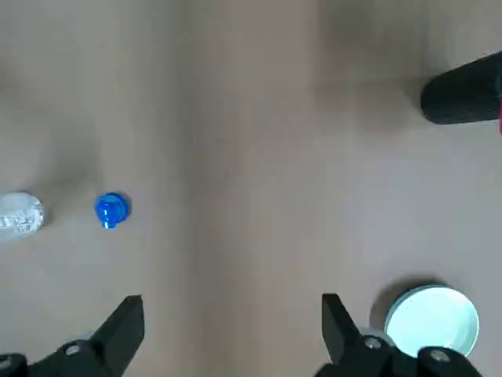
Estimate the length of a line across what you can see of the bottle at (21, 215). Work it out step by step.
Actual size ≈ 8.8 cm
Edge pixels: (21, 192), (21, 237)
Apparent size = 237 - 192 = 45 px
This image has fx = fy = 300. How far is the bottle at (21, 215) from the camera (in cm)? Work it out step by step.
Distance = focal length · actual size / apparent size = 300 · 8.8 / 45 = 58.7 cm
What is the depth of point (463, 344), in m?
0.66
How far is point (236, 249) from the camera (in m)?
0.64
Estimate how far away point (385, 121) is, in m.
0.60
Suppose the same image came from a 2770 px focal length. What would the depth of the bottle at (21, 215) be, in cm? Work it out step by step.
Distance = focal length · actual size / apparent size = 2770 · 8.8 / 45 = 541.7 cm
